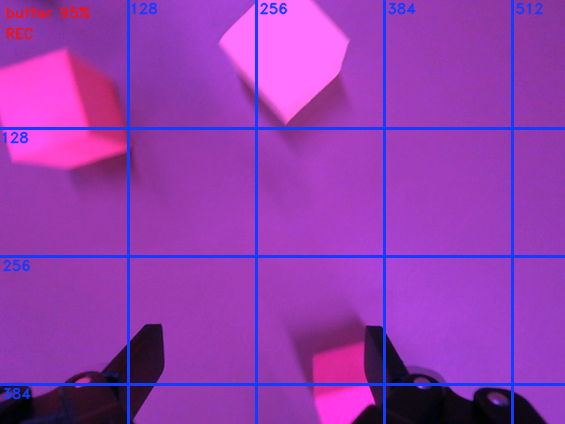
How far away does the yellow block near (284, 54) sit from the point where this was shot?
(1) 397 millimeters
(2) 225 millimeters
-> (2) 225 millimeters
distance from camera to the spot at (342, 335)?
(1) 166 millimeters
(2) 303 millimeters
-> (2) 303 millimeters
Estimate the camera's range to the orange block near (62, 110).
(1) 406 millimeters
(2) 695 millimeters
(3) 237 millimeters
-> (3) 237 millimeters
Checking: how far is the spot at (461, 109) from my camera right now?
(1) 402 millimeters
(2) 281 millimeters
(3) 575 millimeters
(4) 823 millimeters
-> (2) 281 millimeters
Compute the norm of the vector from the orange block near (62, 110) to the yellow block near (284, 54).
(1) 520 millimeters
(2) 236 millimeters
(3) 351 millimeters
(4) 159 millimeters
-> (4) 159 millimeters
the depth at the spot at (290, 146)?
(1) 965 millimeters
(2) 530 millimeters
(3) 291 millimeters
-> (3) 291 millimeters
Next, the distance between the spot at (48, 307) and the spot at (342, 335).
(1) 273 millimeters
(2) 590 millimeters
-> (1) 273 millimeters
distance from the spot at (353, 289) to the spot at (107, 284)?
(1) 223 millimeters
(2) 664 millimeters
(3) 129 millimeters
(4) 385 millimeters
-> (1) 223 millimeters
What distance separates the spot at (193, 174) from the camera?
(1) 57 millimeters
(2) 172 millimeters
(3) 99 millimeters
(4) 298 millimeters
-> (4) 298 millimeters
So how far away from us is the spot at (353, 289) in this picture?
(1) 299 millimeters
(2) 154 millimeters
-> (1) 299 millimeters
